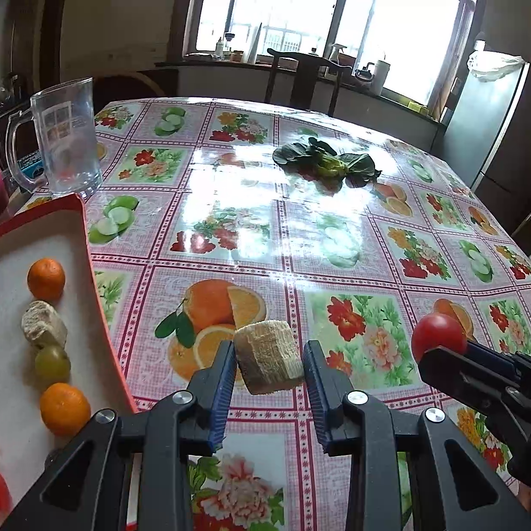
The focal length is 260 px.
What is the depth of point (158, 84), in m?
1.159
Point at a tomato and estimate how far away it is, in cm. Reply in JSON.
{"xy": [437, 330], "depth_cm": 10.6}
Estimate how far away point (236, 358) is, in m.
0.111
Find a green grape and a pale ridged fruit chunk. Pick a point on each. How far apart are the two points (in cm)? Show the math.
Green grape: pixel (52, 362), depth ≈ 12.1 cm
Pale ridged fruit chunk: pixel (271, 366), depth ≈ 10.5 cm
Offset across the image ≈ 14.2 cm
Depth offset = 12.1 − 10.5 = 1.6 cm
Distance = √(offset across the image² + depth offset²) = √(14.2² + 1.6²) = 14.3 cm
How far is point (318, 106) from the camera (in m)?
1.258
